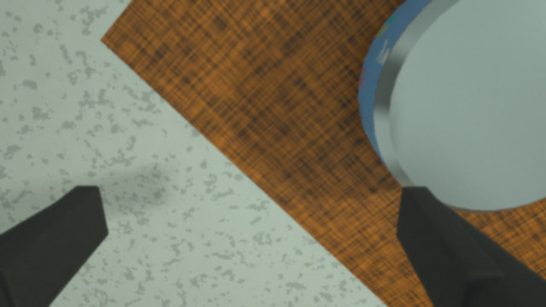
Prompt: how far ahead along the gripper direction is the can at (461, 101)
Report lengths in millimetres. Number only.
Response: 19

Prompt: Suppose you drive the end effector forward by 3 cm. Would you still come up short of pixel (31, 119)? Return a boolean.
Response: True

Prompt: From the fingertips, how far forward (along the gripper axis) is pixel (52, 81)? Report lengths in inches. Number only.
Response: 2

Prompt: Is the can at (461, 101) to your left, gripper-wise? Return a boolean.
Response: False

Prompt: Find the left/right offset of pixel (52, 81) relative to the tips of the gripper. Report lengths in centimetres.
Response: left: 9

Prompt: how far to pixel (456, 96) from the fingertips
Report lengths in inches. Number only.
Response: 3

